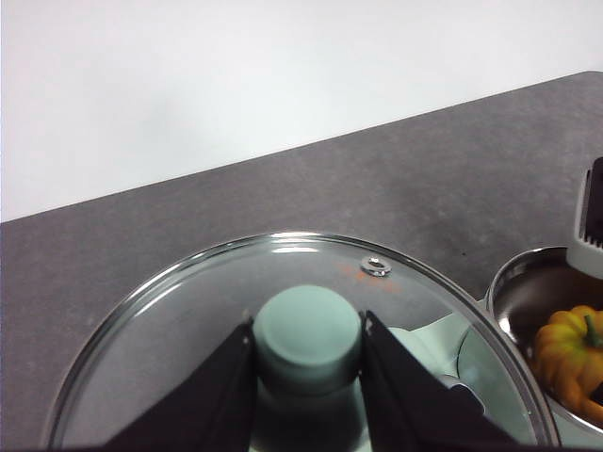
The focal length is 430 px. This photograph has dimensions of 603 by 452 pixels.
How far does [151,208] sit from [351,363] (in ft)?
1.754

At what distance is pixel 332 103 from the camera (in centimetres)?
66.0

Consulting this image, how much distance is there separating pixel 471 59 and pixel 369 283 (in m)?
0.675

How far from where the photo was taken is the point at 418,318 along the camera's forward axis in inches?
6.30

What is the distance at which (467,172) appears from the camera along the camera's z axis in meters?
0.640

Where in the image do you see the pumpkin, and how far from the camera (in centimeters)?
(570, 353), 31.4 centimeters

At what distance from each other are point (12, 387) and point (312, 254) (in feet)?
1.281

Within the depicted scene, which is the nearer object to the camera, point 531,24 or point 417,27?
point 417,27

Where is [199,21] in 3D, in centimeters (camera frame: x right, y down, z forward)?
(-12.8, -24.1, 50.4)

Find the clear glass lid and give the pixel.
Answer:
(283, 282)

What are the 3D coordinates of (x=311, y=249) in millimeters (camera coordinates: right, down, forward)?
(1, 10, 182)

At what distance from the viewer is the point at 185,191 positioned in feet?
1.993

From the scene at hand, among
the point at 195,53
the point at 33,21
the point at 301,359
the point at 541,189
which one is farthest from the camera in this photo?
the point at 541,189

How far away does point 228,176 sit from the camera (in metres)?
0.633

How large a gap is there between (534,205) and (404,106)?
266 millimetres

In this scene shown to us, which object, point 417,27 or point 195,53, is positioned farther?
point 417,27

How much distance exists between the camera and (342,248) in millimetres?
182

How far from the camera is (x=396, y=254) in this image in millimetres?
178

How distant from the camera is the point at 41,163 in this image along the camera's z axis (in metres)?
0.535
